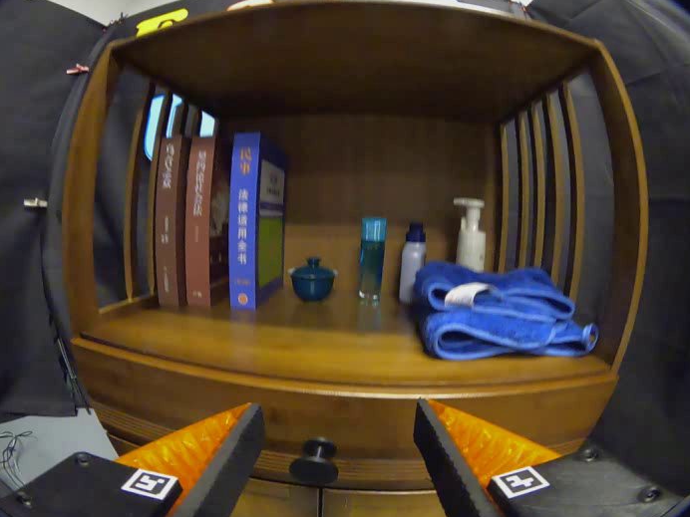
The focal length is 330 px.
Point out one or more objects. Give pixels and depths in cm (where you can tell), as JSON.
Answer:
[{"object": "tall teal bottle", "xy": [372, 256], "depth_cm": 46.7}, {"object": "folded blue towel", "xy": [502, 326], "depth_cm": 25.8}, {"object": "dark lidded cup", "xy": [313, 281], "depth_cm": 46.1}, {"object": "small white bottle", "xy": [412, 263]}, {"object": "white pump bottle", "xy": [471, 236], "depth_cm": 45.3}, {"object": "counter", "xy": [293, 348], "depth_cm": 28.8}]

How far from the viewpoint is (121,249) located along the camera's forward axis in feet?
2.927

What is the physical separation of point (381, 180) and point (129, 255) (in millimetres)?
420

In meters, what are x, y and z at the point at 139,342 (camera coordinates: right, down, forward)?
(-0.195, 0.089, 0.255)

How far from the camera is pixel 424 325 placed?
11.68 inches

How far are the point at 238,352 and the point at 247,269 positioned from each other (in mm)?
177

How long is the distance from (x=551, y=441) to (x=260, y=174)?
1.591 feet

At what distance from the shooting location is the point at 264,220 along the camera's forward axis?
1.492 feet

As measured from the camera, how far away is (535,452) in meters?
0.077

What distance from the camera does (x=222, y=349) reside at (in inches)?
10.64

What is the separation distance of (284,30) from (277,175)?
27.3 centimetres

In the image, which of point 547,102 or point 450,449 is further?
point 547,102

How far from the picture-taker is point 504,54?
0.266 meters

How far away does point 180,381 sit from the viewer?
22.1 cm

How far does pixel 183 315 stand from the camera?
0.363 m

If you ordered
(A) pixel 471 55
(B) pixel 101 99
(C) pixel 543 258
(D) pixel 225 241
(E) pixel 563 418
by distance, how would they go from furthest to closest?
(D) pixel 225 241, (C) pixel 543 258, (A) pixel 471 55, (B) pixel 101 99, (E) pixel 563 418

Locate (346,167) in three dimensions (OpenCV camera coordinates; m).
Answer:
(0.003, -0.184, 0.558)

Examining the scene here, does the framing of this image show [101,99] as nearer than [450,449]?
No
